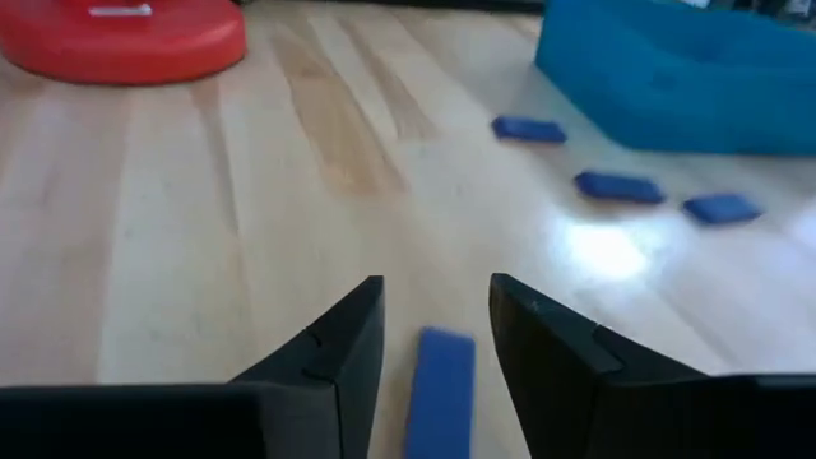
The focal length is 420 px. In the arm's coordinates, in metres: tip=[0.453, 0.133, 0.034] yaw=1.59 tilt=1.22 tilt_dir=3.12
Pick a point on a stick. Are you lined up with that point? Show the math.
Stick: pixel (444, 370)
Where the gripper would land if lowered straight down: (424, 383)
Error right in the image: about 0.007 m
Error up in the image: about 0.005 m
Image right, in the arm's axes = (cos(yaw), sin(yaw)) = (cos(1.59), sin(1.59)) = (-0.019, 1.000)
Image up, in the arm's axes = (-sin(yaw), cos(yaw)) = (-1.000, -0.019)
Move = error right * image right + error up * image up = 0.007 * (-0.019, 1.000) + 0.005 * (-1.000, -0.019) = (-0.005, 0.007) m
New position = tip + move = (0.453, 0.133) + (-0.005, 0.007) = (0.448, 0.140) m
Distance to move = sqrt((-0.005)^2 + 0.007^2) = 0.009 m
Lined up (within 0.02 m)? 0.009 < 0.02, so yes
